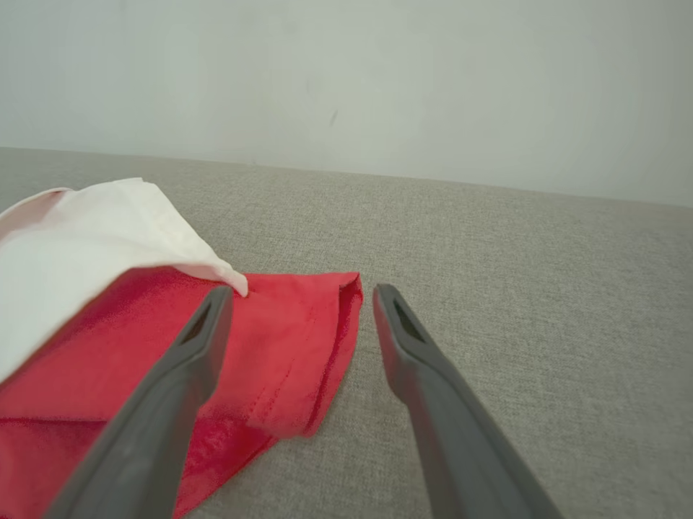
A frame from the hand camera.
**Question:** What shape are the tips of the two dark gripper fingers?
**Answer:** tapered and rounded

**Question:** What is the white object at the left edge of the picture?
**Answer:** a piece of fabric

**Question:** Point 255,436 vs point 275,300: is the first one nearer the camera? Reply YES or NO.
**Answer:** YES

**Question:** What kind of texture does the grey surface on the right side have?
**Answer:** fine woven texture

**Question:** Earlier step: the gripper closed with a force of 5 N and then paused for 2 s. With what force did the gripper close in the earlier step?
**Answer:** 5 N

